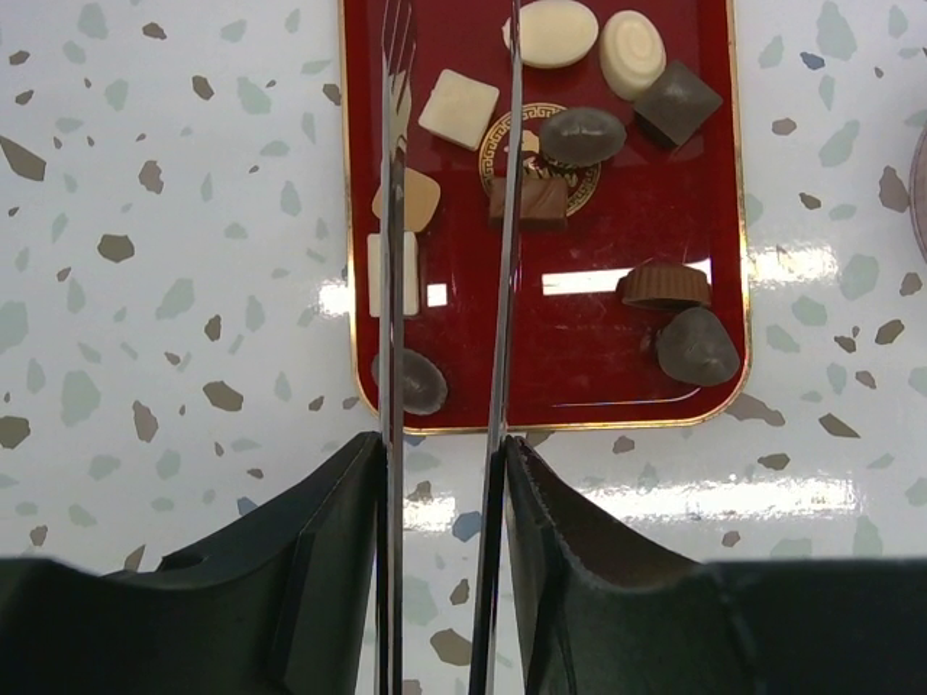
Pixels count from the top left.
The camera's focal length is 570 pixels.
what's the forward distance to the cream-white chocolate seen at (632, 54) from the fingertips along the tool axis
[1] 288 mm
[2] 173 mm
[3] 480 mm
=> 2
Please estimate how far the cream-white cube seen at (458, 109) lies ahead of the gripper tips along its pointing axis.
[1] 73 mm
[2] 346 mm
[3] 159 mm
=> 3
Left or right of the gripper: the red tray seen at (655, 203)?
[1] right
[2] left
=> 1
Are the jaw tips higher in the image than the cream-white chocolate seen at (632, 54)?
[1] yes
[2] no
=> 2
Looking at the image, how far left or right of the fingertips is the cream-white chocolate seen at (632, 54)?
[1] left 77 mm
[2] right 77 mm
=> 2
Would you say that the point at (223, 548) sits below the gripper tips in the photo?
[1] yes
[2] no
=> 1
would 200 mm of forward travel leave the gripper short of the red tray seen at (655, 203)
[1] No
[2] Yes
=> 1
